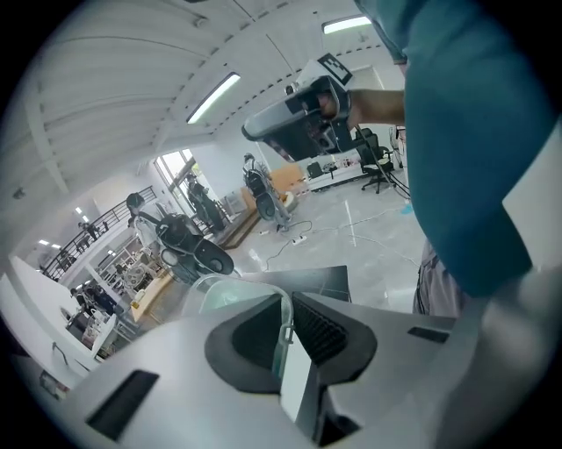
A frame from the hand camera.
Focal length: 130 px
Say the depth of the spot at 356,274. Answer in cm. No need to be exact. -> Roughly 110 cm from the viewpoint.
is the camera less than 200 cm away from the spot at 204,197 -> nope
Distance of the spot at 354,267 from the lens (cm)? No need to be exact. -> About 118 cm.
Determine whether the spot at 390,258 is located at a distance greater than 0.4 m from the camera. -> yep
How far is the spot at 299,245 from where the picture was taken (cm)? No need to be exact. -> 189 cm from the camera.
